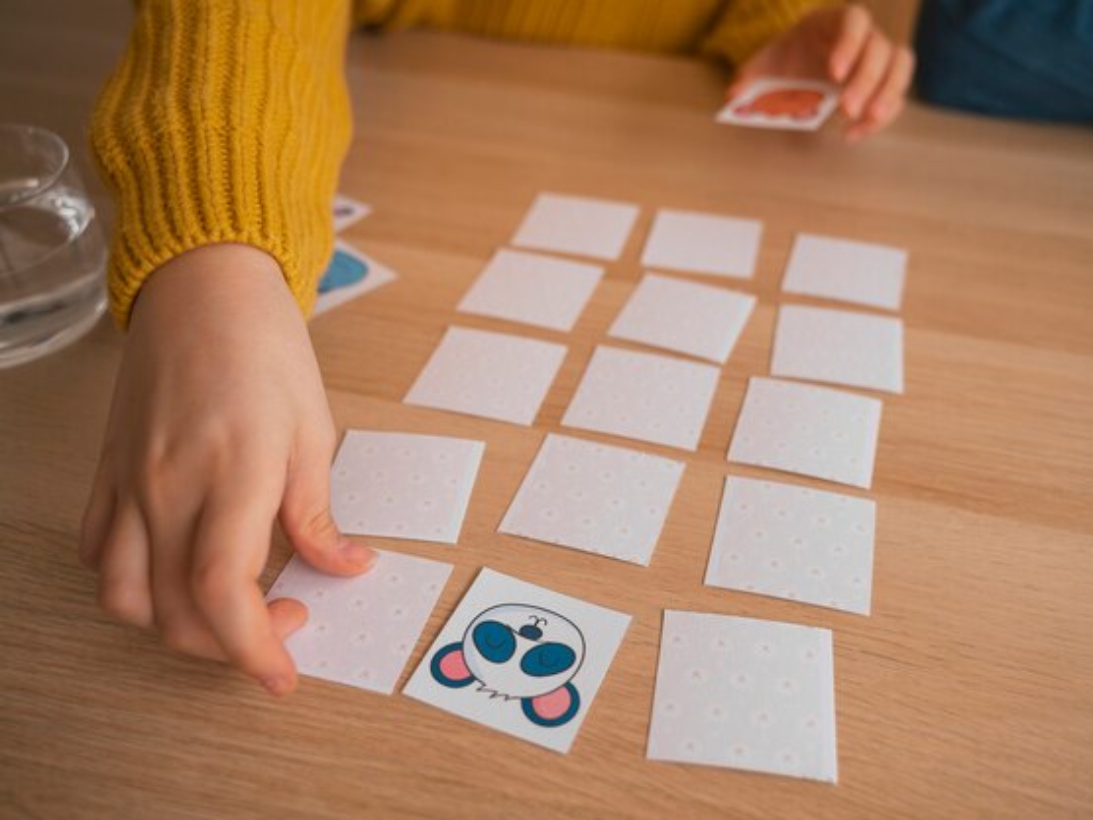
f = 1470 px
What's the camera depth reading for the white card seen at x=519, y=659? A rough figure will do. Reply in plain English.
The picture puts the white card seen at x=519, y=659 at a depth of 19 inches.
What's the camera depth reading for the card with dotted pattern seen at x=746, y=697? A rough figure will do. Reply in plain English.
The picture puts the card with dotted pattern seen at x=746, y=697 at a depth of 18 inches.
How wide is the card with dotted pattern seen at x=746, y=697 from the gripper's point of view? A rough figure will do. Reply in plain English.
For the card with dotted pattern seen at x=746, y=697, the width is 2 inches.
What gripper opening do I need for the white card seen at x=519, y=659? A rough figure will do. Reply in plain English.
The real width of the white card seen at x=519, y=659 is roughly 2 inches.
